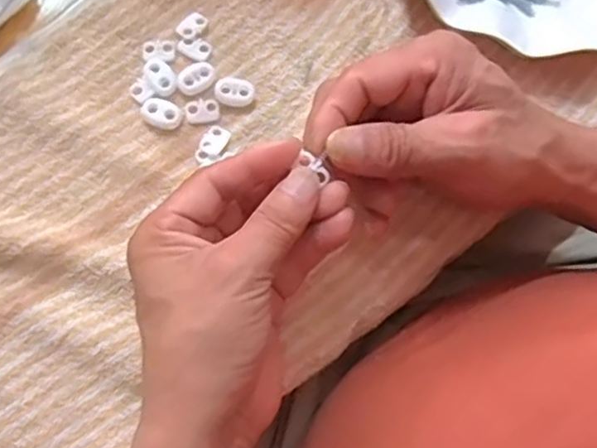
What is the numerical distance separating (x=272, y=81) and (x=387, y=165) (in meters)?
0.11

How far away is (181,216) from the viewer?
29.0 cm

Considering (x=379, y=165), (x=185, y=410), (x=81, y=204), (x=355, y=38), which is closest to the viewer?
(x=185, y=410)

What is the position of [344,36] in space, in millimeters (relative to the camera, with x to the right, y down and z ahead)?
(25, -107, 384)

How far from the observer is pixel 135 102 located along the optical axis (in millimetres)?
361

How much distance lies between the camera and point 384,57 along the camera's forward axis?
12.07 inches

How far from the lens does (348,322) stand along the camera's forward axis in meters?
0.35

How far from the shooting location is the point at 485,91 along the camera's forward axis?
0.988 feet

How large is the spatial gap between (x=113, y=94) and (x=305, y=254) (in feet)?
0.48

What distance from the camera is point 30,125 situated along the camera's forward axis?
13.69 inches

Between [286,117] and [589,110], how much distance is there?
0.17m

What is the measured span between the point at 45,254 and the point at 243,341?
0.13 meters

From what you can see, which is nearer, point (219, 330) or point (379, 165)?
point (219, 330)

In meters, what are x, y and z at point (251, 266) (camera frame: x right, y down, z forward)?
(-0.020, 0.017, 0.266)

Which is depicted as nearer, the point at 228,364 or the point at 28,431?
the point at 228,364

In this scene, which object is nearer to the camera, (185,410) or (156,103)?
(185,410)

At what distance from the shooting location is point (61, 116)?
0.35 metres

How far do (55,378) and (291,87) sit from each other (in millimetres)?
203

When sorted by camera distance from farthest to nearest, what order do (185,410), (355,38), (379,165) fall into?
(355,38)
(379,165)
(185,410)

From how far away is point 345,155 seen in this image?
11.75 inches

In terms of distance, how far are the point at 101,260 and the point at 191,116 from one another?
0.309 ft

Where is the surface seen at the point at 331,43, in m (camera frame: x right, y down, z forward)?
(0.018, -0.103, 0.384)

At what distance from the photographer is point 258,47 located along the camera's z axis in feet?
1.25
